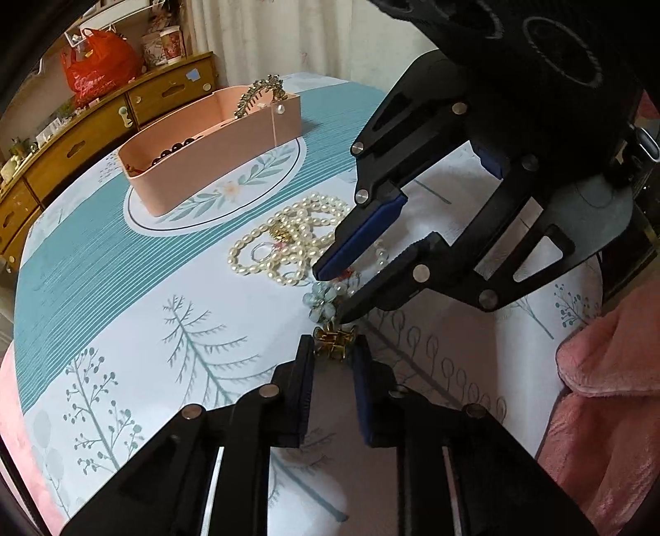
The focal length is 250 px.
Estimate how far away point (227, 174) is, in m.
0.21
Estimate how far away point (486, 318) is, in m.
0.14
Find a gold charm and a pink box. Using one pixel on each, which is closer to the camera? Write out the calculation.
Gold charm: pixel (333, 343), depth ≈ 12.2 cm
Pink box: pixel (230, 142), depth ≈ 18.7 cm
Compare the depths: 12.2 < 18.7
Closer: gold charm
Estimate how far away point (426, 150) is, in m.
0.09
